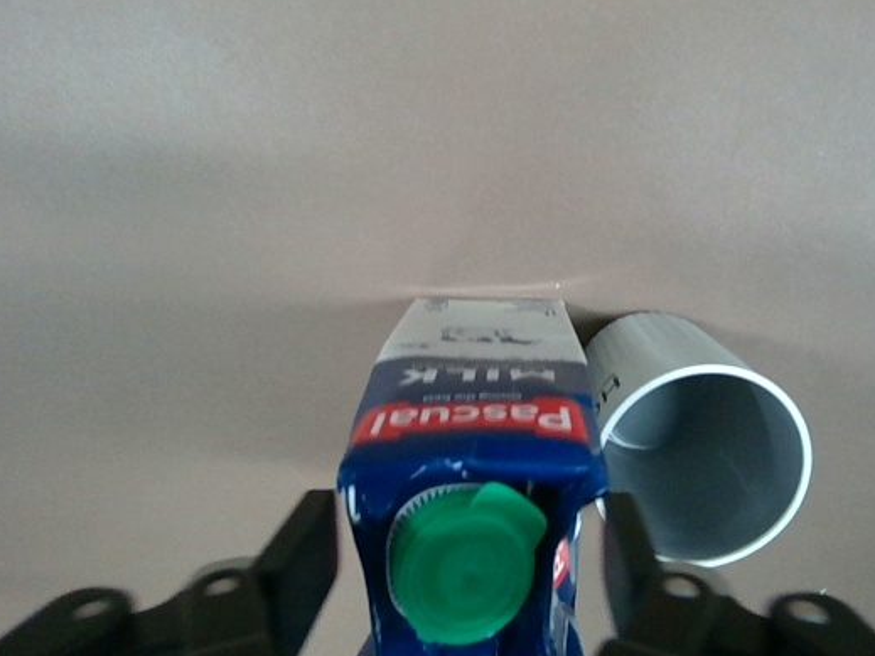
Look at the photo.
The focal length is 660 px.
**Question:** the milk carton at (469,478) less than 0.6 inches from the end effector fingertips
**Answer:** no

